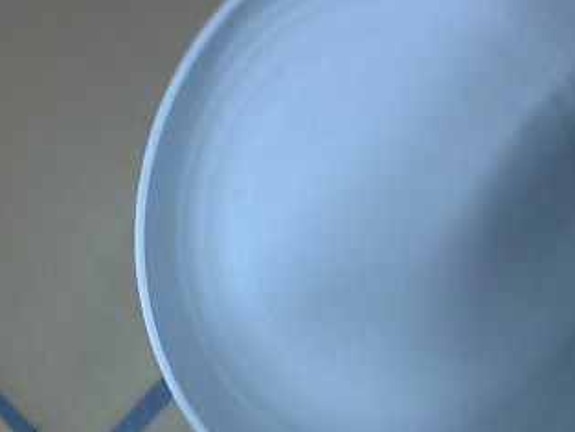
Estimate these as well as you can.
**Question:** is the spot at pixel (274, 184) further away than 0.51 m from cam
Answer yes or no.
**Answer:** No

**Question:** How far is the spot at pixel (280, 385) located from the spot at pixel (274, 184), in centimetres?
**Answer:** Around 7.4 cm

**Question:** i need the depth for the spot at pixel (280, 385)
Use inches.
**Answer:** Around 12.4 in

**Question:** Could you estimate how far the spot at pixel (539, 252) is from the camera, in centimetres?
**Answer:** Around 32.0 cm

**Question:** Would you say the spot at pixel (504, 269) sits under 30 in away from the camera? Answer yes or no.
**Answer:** Yes

